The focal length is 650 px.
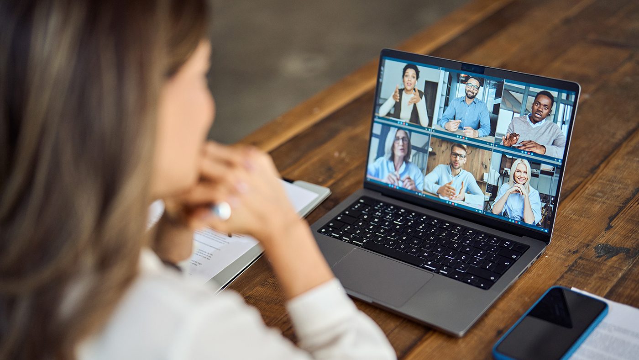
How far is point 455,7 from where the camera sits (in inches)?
173

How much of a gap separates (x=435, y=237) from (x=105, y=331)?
58 centimetres

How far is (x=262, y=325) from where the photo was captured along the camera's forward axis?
66 cm

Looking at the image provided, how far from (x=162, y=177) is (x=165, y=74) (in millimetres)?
109

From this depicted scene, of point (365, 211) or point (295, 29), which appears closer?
point (365, 211)

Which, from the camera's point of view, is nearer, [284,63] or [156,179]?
[156,179]

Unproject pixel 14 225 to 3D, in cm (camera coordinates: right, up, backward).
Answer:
(-26, -4, -56)

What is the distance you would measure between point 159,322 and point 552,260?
2.13 feet

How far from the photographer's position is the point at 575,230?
3.48ft

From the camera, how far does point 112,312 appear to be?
588mm

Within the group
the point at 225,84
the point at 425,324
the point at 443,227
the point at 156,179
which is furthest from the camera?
the point at 225,84

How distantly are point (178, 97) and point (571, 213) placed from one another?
756 mm

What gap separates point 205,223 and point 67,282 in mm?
254

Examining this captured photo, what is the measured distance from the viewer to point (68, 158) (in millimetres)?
539

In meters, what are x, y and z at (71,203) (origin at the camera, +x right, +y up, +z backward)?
(-0.21, -0.02, -0.55)

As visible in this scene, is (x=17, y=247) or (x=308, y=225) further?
(x=308, y=225)

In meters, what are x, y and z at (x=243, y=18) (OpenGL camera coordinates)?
(-0.52, 1.11, -4.48)

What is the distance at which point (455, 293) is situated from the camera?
917 millimetres

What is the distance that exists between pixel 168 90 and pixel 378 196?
1.96 feet

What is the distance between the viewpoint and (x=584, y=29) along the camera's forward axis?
1.71 metres

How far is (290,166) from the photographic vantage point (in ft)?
4.32

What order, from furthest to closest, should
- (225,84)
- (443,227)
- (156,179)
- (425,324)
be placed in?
(225,84) > (443,227) > (425,324) > (156,179)

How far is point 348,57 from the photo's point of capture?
154 inches
